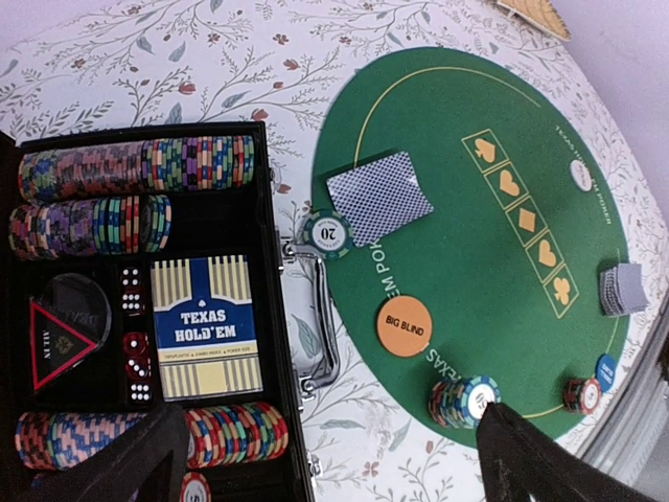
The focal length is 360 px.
**How far apart, point to point, are pixel column 421, row 46 and the black case at column 266, row 314 (centimetres)? Reply in plain English.**
Straight line: 37.0 cm.

**Where along the depth axis is pixel column 137, row 350, counting from the camera (centimetres)? Reply in plain English.**
Close to 20.1 cm.

**Is the gap between the camera and pixel column 92, row 66 smaller than 40 cm? (Y/N)**
Y.

**How far away does the black case at column 266, row 314 sit from the point where this was shot (centimetres)? Reply in plain English.**
I'd estimate 22.5 cm.

**Along the viewing direction, how far away is pixel column 421, row 46 (centimetres)? Reply in plain English.**
38.9 cm.

**Which is farther from the spot the photo was taken from, pixel column 485, row 211 or pixel column 369, row 284? Reply in plain English.**
Pixel column 485, row 211, it's more distant.

**How much is the distance from pixel column 485, row 211 to pixel column 137, row 350 (centimetres)? Reply in plain English.**
Close to 32.8 cm.

